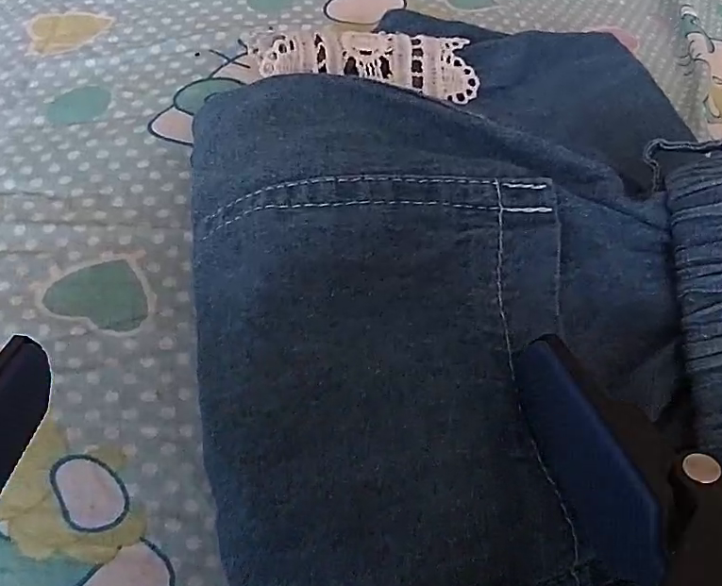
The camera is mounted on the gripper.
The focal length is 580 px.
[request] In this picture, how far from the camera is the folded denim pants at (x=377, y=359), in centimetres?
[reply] About 11.3cm.
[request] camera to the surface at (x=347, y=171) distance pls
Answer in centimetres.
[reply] It's 12.9cm away.
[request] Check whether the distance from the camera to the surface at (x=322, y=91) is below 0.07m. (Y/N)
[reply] N
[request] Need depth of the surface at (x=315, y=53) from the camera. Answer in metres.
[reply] Close to 0.157m.
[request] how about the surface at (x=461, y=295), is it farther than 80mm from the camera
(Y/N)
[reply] Y
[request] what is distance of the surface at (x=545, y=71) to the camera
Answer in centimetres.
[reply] About 18.9cm from the camera.
